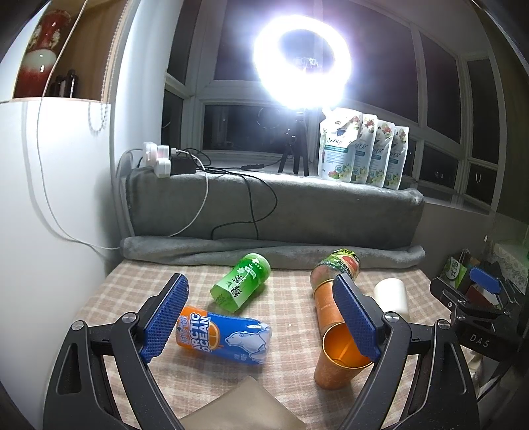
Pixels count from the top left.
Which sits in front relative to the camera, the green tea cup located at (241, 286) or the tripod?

the green tea cup

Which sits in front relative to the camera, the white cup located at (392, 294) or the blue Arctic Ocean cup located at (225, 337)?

the blue Arctic Ocean cup

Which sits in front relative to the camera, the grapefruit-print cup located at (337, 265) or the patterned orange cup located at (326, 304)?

the patterned orange cup

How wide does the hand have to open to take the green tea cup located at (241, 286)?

5.7 cm

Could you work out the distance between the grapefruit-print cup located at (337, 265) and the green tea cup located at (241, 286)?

17.5 cm

